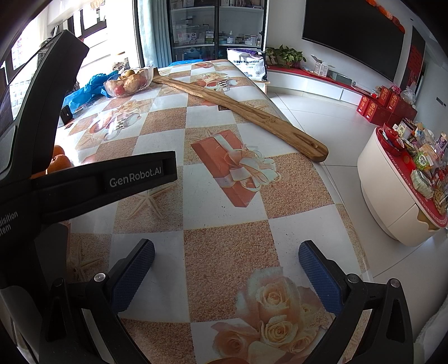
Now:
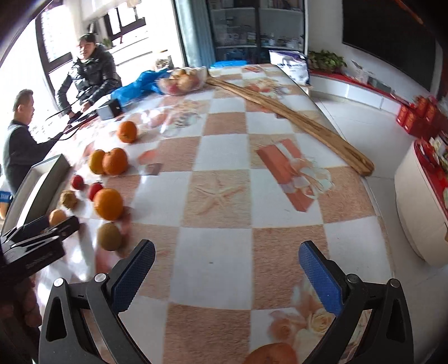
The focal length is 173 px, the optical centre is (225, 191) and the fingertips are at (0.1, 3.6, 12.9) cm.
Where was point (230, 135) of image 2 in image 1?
[167, 131]
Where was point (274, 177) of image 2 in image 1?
[209, 171]
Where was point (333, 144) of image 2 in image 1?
[280, 130]
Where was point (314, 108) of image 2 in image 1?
[262, 98]
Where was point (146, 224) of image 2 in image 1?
[82, 233]
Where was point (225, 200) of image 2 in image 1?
[156, 201]
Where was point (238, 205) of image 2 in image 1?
[169, 205]
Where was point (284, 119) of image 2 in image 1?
[227, 111]
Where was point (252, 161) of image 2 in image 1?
[186, 157]
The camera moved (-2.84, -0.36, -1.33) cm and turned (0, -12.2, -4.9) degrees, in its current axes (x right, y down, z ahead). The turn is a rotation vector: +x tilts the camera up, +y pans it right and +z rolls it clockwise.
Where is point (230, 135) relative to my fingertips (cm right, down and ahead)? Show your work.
Same point in image 1: (167, 131)
Lens distortion: too large to triangulate
Depth by eye: about 21.9 cm
Right of the camera: about 0.6 cm
Down from the camera: about -7.4 cm
From the fingertips = (right, down, depth) - fingertips = (0.6, -7.4, 21.9) - (0.1, 3.6, 12.9) = (0.5, -11.0, 9.0) cm
Would closing now pinch that exact spot? no
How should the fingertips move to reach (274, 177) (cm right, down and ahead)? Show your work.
Same point in image 1: (209, 171)
Lens distortion: small
With the camera's turn undone = (209, 171) rotated by (0, 12.2, 4.9) degrees = (248, 171)
Parallax in x = 248 - 274 = -26 px
Pixels from centre = 248 - 225 = 23 px
Depth = (focal length * move right - pixels from centre * move ahead) / parallax = (173 * (-2.84) - 23 * (-1.33)) / (-26) = (-491.32 - (-30.59)) / (-26) = -460.73 / (-26) = 17.7 cm
Right of the camera = (x - centre x) * depth / focal length = (274 - 225) * 17.7 / 173 = 5.0 cm
Down from the camera = (y - centre y) * depth / focal length = (177 - 191) * 17.7 / 173 = -1.4 cm
From the fingertips = (right, down, depth) - fingertips = (5.0, -1.4, 17.7) - (0.1, 3.6, 12.9) = (4.9, -5.0, 4.8) cm
Would closing now pinch that exact spot? no
